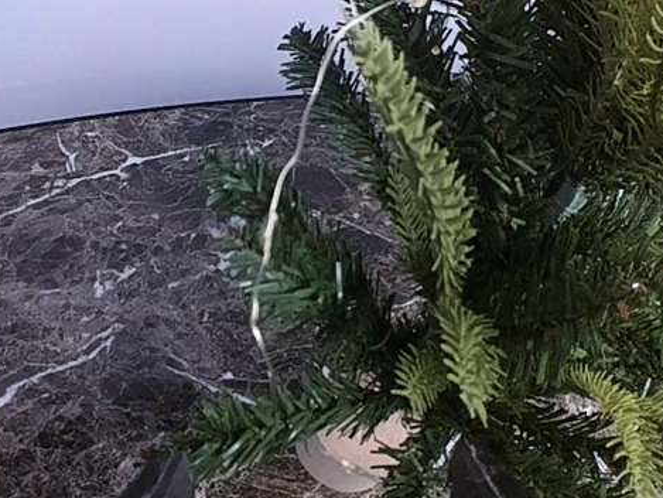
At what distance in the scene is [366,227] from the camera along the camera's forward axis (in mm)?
515

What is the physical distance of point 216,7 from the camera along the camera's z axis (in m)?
0.51

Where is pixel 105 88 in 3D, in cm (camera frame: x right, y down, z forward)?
(-26.8, -18.8, 51.0)

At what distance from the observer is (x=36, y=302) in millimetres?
334

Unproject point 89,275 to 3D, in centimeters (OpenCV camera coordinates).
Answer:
(-20.0, 2.4, 36.8)

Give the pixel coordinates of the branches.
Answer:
(436, 187)

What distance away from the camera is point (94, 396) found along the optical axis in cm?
30.4

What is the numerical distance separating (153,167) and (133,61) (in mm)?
147

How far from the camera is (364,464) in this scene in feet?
0.95

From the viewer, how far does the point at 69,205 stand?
1.334 ft

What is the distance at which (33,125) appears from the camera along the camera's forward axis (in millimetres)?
483

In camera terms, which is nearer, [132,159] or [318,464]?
[318,464]

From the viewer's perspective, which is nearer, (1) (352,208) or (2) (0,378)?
(2) (0,378)

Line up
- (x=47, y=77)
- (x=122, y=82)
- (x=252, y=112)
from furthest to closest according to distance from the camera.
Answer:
(x=252, y=112) → (x=122, y=82) → (x=47, y=77)

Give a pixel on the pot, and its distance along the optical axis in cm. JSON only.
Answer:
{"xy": [351, 456], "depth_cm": 28.6}

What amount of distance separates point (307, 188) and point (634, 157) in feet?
1.41

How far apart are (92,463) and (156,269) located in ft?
0.57

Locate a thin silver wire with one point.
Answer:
[270, 228]

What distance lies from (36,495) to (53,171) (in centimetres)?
31.3

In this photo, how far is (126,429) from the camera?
29.9 centimetres
